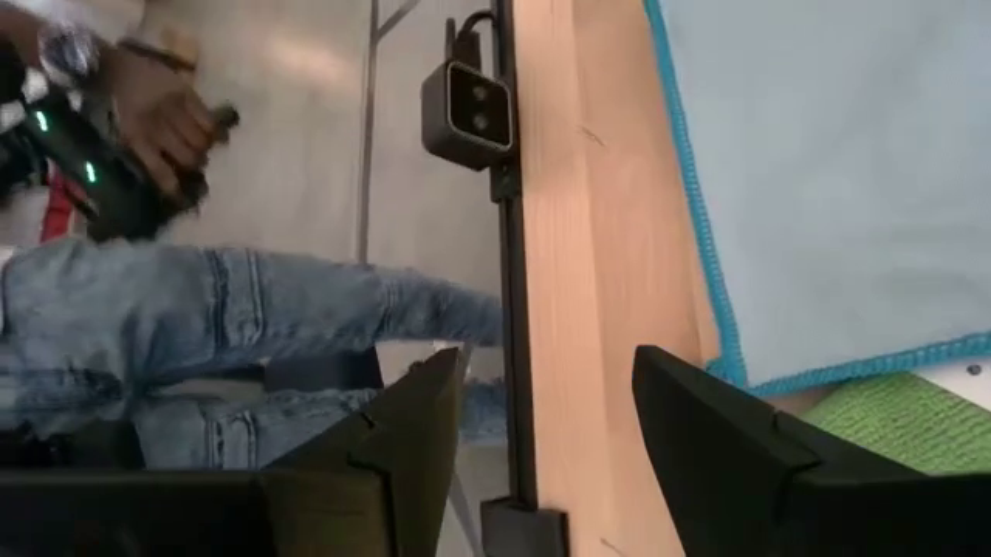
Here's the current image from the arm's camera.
<question>Sideways, where's the green towel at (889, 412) compared to the fingertips in inches?</question>
<answer>Right: 4.2 in</answer>
<question>Sideways, where's the white tag at (962, 378) compared to the fingertips in inches?</question>
<answer>Right: 4.6 in</answer>
<question>In the camera on the hand, the white tag at (962, 378) is how much up or down from the gripper center line in inches?</question>
<answer>Down: 0.7 in</answer>
<question>how far in front of the tool tip is the white tag at (962, 378), along the approach
Report lengths in inches.</question>
<answer>0.9 in</answer>
<question>how far forward must the claw go to be level with the green towel
Report lengths in inches.</question>
<answer>1.1 in</answer>
